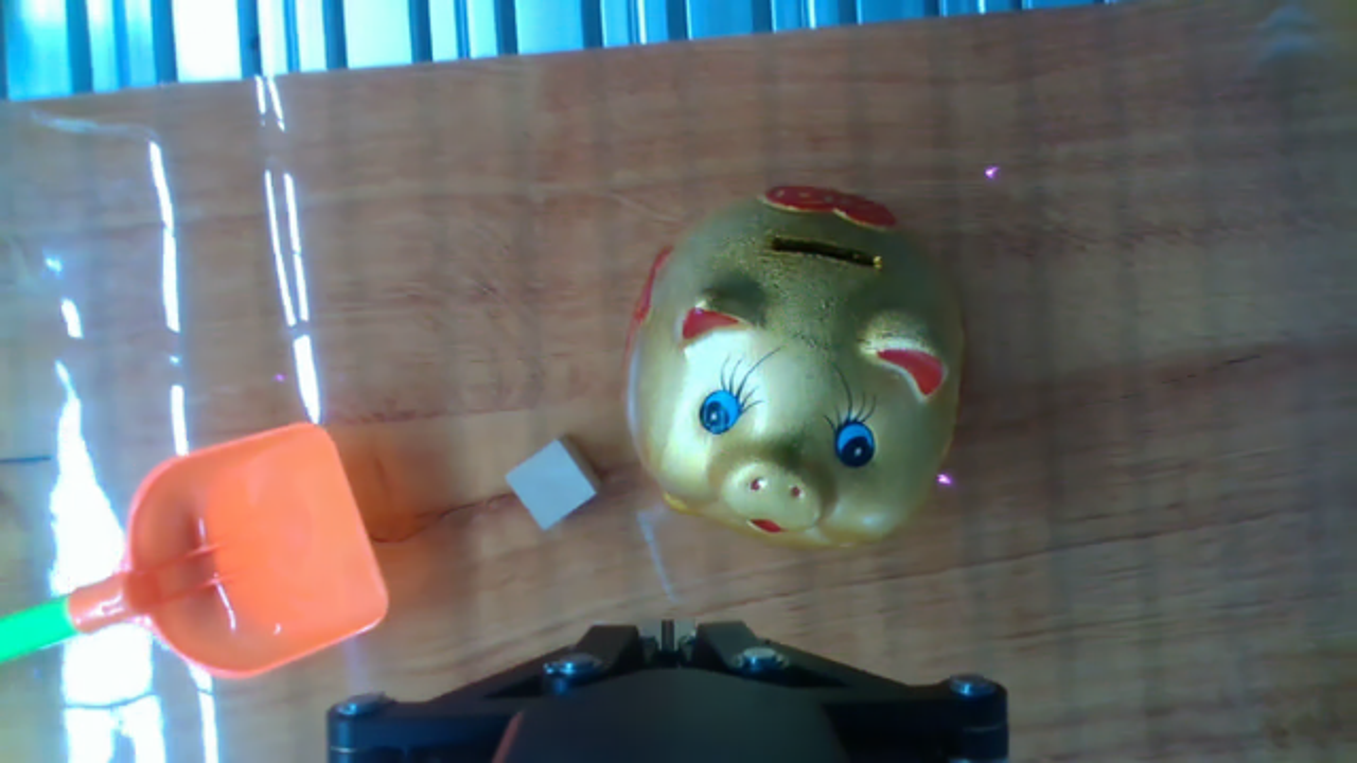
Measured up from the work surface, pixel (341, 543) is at 3.4 cm.
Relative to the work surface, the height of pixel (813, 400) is 14.1 cm.
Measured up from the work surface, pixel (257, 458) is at 2.7 cm.
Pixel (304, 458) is 3.5 cm above the work surface.
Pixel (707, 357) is 13.3 cm above the work surface.
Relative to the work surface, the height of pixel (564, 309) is 0.0 cm.
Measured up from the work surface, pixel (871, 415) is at 13.7 cm.
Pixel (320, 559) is 2.6 cm above the work surface.
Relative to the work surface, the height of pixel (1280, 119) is 0.0 cm.
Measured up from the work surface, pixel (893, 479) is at 13.0 cm.
